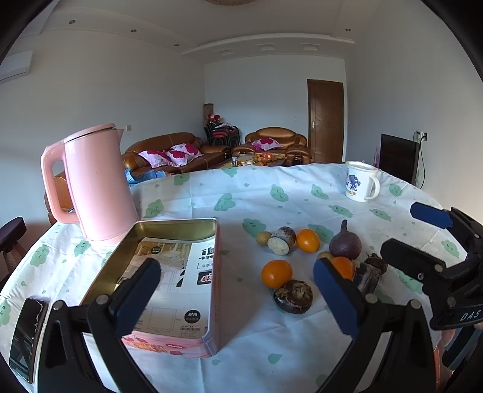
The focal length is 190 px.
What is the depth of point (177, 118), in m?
3.44
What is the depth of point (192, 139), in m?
3.54
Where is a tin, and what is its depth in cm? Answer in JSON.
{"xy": [178, 229], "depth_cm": 29.9}
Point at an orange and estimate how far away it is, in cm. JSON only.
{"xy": [276, 274], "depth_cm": 20.4}
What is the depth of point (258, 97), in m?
3.86
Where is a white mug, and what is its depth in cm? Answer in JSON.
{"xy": [360, 180], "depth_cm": 40.5}
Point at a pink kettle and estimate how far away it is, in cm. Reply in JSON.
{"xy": [96, 187], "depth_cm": 26.3}
